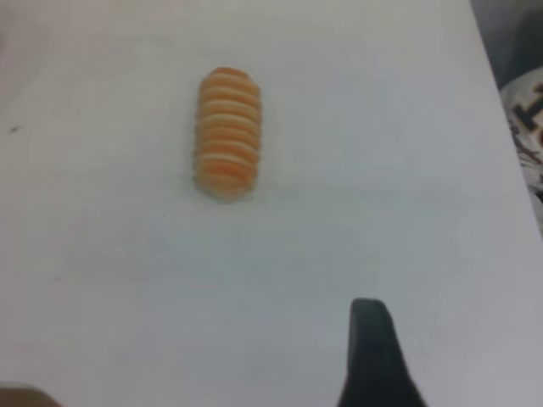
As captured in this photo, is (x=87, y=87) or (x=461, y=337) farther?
(x=87, y=87)

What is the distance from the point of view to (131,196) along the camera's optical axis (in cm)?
48.0

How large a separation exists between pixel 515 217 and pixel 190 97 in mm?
348

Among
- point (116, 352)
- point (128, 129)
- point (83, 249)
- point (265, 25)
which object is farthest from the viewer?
point (265, 25)

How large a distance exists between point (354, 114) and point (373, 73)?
68mm

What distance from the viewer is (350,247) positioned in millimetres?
471

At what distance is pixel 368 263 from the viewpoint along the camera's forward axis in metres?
0.464

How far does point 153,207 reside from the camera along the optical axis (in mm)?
475

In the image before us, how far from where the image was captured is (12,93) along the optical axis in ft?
1.744

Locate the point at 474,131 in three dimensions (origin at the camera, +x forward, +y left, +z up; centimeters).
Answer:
(55.3, -22.0, 8.1)

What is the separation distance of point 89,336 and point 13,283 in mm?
81

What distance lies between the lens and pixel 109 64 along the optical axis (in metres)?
0.561

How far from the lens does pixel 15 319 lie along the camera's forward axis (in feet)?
1.364

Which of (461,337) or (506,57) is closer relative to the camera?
(461,337)

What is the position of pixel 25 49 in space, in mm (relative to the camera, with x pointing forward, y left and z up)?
(563, 262, 171)

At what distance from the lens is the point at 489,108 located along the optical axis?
0.572 metres

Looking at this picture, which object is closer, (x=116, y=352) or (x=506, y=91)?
(x=116, y=352)

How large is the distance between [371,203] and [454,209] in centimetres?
8.1

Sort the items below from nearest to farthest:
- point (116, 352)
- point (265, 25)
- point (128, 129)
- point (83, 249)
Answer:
point (116, 352), point (83, 249), point (128, 129), point (265, 25)

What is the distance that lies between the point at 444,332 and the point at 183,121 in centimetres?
31.8

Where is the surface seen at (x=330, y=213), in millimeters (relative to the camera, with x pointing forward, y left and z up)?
(488, -60, -5)

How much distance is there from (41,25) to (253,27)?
23.7 cm

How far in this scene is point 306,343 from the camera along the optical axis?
16.66 inches
